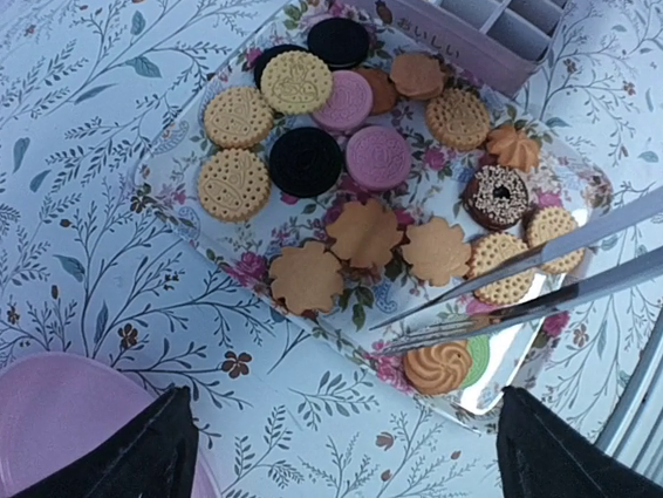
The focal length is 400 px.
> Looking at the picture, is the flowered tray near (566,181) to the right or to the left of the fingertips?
right
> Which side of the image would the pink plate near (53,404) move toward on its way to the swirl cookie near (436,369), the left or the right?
right
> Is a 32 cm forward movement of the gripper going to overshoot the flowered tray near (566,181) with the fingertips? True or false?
True
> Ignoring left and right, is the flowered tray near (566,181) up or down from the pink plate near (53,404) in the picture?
up
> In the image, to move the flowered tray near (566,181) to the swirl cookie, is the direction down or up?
down
